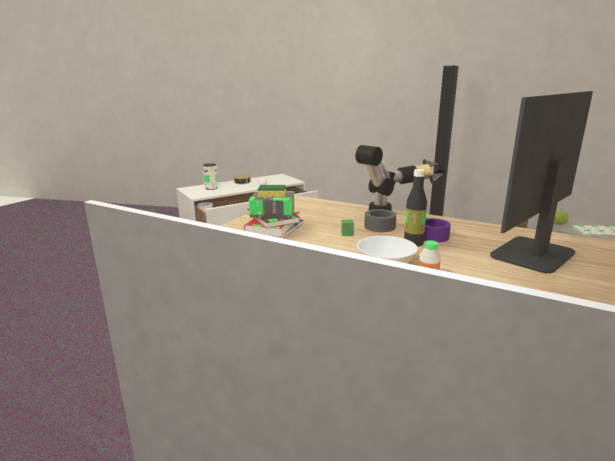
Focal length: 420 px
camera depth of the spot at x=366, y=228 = 144 centimeters
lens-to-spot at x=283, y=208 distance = 136 centimeters
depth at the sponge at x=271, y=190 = 137 centimeters
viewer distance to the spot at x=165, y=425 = 117 centimeters
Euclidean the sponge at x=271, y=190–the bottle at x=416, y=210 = 46 centimeters
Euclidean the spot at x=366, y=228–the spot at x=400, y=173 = 50 centimeters
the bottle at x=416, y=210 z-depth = 125 centimeters
